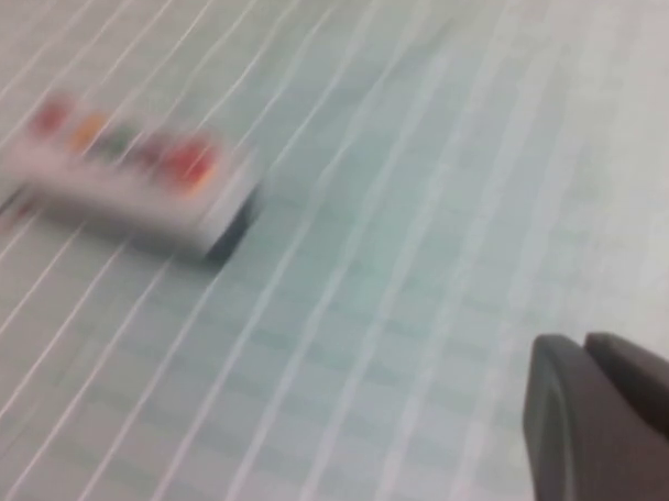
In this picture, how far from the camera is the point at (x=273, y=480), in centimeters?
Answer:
44.6
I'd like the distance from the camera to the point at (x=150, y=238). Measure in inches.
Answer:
22.4
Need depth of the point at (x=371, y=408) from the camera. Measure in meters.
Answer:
0.474
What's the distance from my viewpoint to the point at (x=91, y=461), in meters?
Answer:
0.458
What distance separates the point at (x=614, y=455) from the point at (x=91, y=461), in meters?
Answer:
0.447
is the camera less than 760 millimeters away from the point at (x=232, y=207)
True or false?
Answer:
True.
